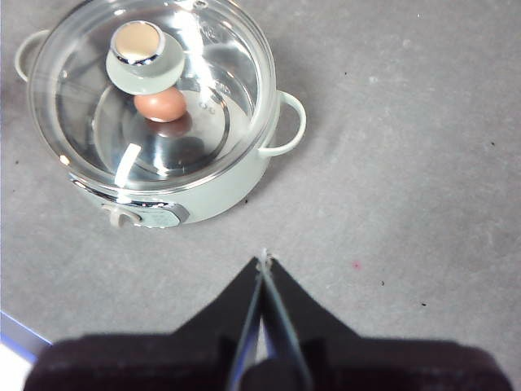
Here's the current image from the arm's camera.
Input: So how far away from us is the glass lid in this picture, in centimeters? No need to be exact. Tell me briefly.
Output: From where the picture was taken, the glass lid is about 34 centimetres away.
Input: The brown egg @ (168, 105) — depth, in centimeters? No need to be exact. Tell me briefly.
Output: The brown egg @ (168, 105) lies at roughly 41 centimetres from the camera.
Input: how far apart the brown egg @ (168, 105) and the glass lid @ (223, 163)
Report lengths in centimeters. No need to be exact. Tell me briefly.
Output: The 3D distance between the brown egg @ (168, 105) and the glass lid @ (223, 163) comes to 12 centimetres.
